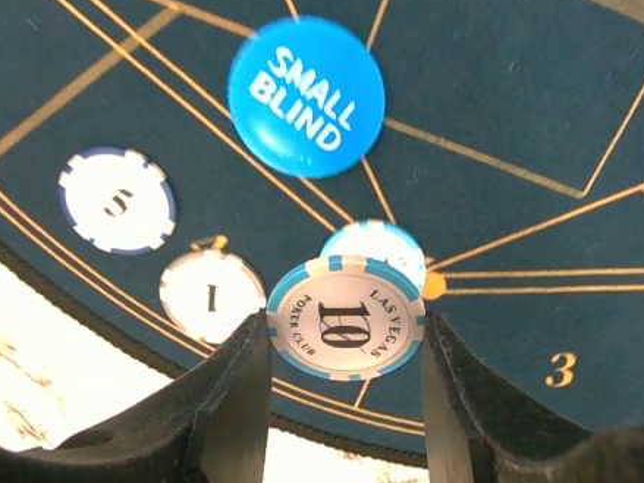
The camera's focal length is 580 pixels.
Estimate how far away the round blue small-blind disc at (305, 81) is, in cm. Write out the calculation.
Actual size ≈ 5.0 cm
Edge pixels: (305, 18), (305, 176)
Apparent size = 176 − 18 = 158 px
Depth = focal length × actual size / apparent size = 580 × 5.0 / 158 = 18.4 cm
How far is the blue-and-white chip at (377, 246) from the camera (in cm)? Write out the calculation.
Actual size ≈ 3.4 cm
Edge pixels: (337, 232), (426, 264)
Apparent size = √((426 − 337)² + (264 − 232)²) = 95 px
Depth = focal length × actual size / apparent size = 580 × 3.4 / 95 = 20.8 cm
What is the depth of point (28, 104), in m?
0.189
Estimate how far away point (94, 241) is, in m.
0.208
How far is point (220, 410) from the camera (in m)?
0.086
